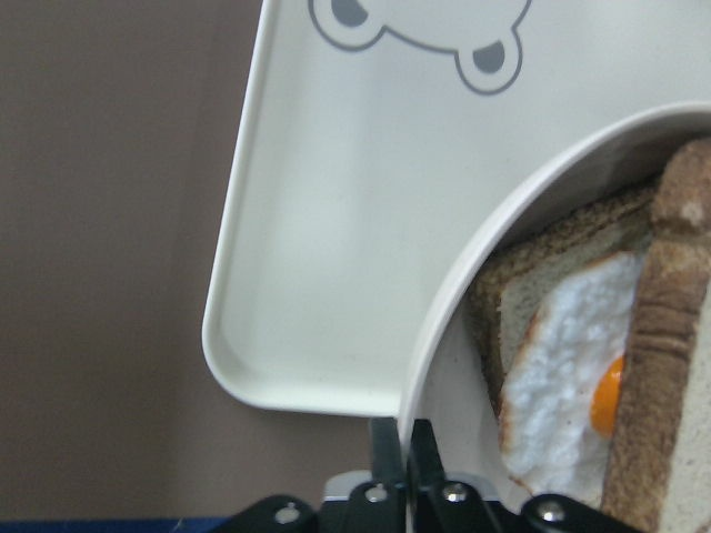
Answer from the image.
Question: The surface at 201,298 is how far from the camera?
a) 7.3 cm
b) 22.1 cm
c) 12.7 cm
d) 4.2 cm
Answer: b

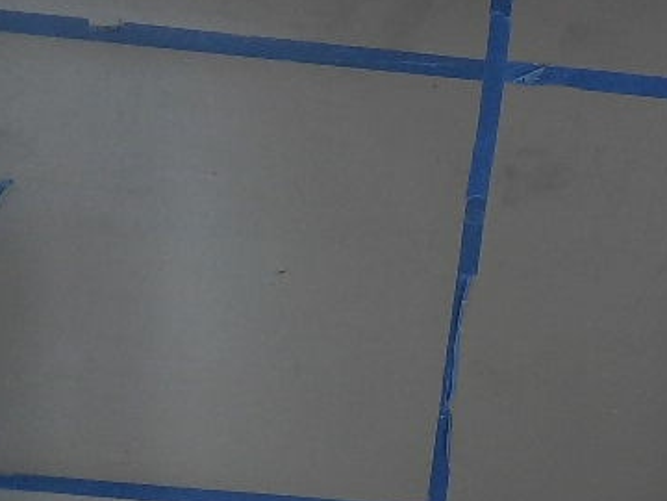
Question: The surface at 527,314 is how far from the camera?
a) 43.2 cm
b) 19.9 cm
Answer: a

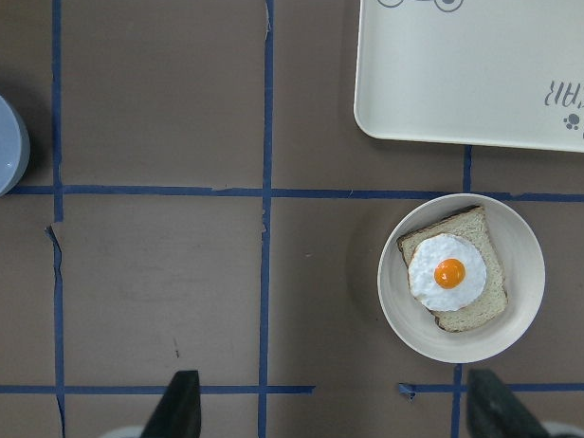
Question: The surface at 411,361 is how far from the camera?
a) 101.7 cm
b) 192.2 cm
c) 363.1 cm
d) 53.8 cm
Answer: d

